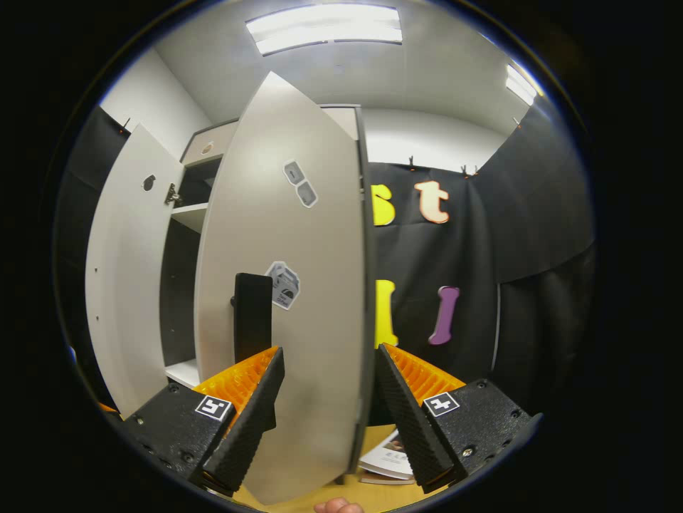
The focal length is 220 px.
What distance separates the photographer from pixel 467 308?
73.9cm

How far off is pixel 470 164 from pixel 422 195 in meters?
0.500

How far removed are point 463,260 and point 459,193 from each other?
0.362 metres

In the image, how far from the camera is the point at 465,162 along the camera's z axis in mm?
912

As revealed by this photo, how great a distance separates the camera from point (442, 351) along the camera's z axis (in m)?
0.706

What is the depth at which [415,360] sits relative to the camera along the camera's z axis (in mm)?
114

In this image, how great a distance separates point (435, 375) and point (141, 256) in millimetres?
524

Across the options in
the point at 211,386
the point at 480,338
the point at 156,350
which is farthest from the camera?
the point at 480,338

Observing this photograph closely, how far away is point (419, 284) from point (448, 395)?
726 millimetres

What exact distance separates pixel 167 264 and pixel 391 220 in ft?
2.488

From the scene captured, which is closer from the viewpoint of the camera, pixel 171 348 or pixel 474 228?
pixel 171 348

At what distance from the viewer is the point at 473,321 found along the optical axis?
725mm

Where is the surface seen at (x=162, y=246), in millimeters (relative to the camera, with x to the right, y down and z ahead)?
(-422, -39, 373)

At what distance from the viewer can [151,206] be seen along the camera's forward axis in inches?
12.42

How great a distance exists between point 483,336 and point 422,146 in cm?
110.3

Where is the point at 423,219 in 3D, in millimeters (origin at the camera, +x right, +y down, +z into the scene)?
(329, -170, 803)

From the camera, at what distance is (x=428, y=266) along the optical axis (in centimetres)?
76.5

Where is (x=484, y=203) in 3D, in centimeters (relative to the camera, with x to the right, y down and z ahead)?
(72.0, -31.8, 84.9)

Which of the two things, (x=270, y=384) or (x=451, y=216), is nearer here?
(x=270, y=384)

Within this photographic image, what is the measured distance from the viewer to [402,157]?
92.4 cm

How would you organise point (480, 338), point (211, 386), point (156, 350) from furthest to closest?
point (480, 338) > point (156, 350) > point (211, 386)

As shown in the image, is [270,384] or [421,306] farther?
[421,306]

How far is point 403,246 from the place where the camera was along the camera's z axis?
77.7cm
